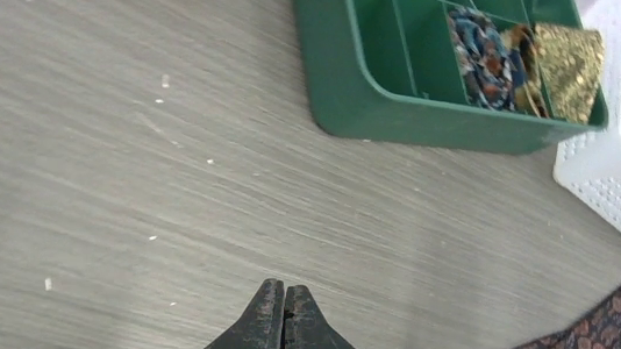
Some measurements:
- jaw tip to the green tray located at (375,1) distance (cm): 35
